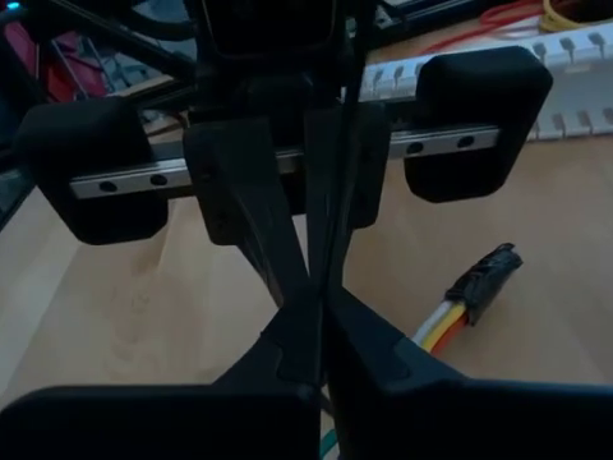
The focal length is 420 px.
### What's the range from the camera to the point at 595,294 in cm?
19.3 centimetres.

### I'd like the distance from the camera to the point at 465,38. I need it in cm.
42.8 centimetres.

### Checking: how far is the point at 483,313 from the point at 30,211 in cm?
43.0 centimetres.

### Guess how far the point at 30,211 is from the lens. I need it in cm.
40.9 centimetres.

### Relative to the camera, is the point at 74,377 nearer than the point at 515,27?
Yes.

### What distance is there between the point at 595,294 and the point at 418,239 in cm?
8.6 centimetres.

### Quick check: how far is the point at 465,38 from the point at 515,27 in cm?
4.4 centimetres.

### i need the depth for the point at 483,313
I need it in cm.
19.4 centimetres.

